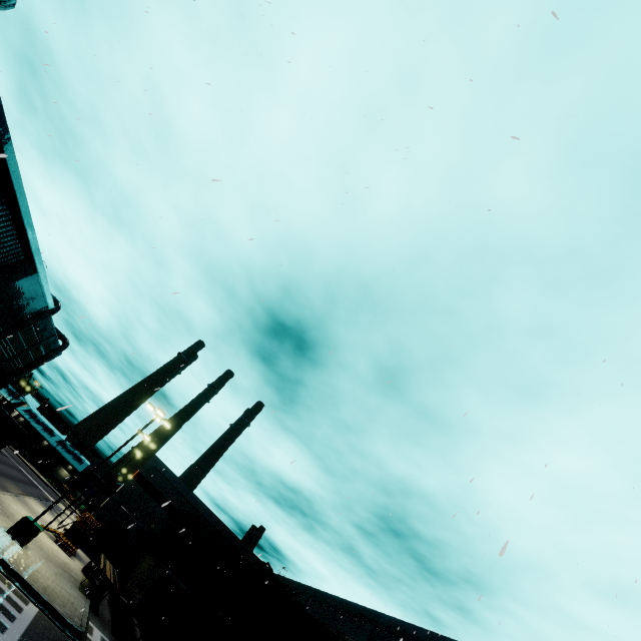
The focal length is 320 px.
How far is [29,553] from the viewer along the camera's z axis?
1892 cm

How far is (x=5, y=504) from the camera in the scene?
24.0 meters

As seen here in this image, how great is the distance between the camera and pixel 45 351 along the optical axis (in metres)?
55.2

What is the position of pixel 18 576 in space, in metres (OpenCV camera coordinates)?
(-13.99, 11.85, 14.84)

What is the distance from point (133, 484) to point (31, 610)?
28583mm

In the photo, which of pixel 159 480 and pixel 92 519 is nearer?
pixel 92 519

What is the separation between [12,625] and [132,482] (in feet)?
103

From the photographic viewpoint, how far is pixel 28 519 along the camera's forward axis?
19.2 metres

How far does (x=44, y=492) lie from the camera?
184 ft

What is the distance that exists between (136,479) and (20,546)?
22.8 m

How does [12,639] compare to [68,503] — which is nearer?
[12,639]

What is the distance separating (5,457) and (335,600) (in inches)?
2227

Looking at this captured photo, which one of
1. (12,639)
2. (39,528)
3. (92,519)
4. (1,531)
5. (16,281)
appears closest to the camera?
(16,281)

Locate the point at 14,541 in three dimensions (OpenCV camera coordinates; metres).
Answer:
(-17.57, 12.68, 18.41)

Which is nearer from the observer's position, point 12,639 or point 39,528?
point 12,639

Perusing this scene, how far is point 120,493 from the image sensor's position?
38.3 metres

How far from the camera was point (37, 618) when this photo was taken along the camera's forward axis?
44.7 feet

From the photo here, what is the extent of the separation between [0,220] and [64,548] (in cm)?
3599

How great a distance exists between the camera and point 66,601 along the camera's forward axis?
17.2 meters

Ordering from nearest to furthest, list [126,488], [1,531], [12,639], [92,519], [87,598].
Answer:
[12,639]
[1,531]
[87,598]
[92,519]
[126,488]

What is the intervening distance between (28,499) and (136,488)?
10.1 meters

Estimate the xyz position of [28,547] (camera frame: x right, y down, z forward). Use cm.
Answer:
(-1799, 1398, 1975)

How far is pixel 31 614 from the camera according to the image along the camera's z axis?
13.5 metres
